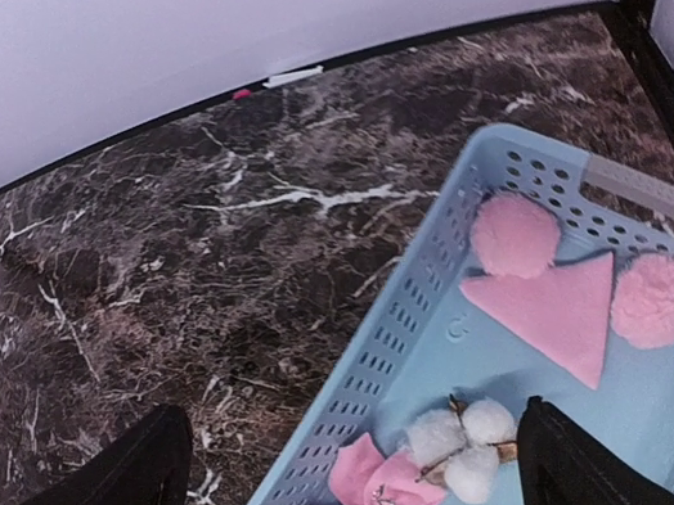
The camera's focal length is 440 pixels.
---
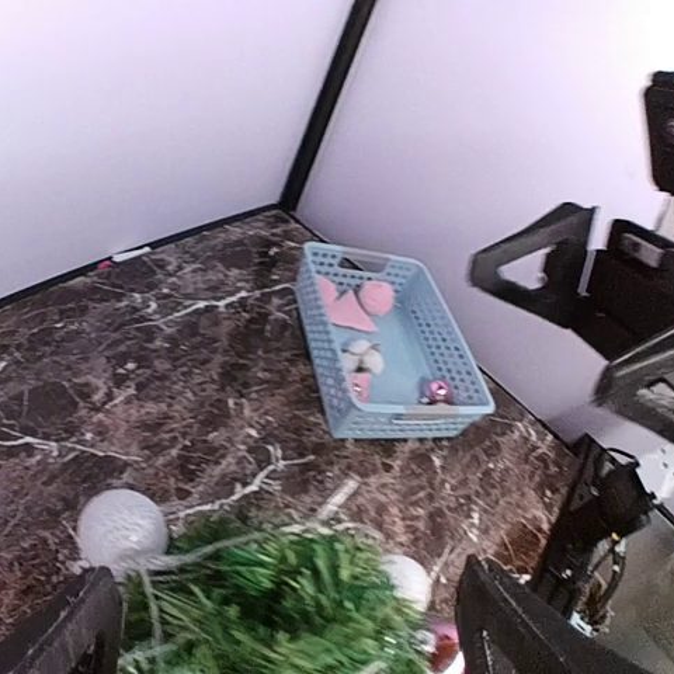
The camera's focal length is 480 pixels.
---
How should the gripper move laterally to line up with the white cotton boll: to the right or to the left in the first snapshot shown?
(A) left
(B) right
B
